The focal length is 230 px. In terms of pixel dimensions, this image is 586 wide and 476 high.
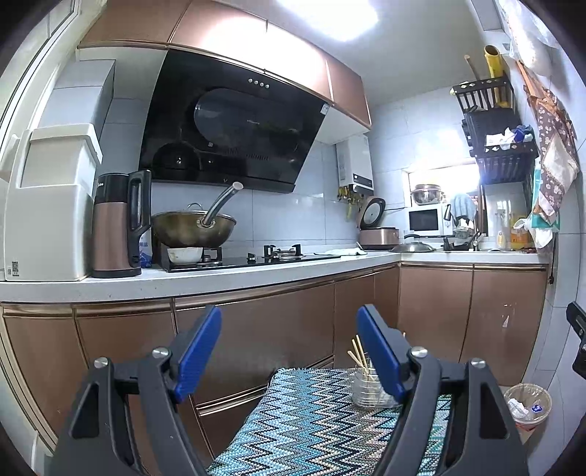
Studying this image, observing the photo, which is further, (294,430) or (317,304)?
(317,304)

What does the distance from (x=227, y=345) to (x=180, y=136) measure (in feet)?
2.68

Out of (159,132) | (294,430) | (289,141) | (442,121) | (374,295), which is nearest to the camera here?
(294,430)

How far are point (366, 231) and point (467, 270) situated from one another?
88.8 cm

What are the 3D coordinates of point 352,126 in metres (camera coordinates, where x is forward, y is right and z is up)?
(1.318, 0.417, 0.810)

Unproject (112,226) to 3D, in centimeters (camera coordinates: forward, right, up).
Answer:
(41.2, -42.5, 4.7)

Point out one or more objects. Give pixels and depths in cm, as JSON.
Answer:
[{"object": "kettle", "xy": [117, 223], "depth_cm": 42.2}, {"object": "white counter", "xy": [183, 280], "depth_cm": 48.0}]

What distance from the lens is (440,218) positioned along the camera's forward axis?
55.20 inches

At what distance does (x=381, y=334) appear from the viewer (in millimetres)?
96

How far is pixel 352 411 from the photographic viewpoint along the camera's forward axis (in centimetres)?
42.3

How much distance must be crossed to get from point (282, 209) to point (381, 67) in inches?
53.91

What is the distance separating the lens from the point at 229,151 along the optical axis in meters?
0.95

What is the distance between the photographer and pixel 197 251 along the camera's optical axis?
2.063 feet

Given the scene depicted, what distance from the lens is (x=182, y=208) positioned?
1.00 m

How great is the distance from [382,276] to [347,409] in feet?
2.43

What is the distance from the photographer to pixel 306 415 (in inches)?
16.85

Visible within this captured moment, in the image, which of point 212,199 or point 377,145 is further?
point 377,145

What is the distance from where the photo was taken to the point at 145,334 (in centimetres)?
41.4
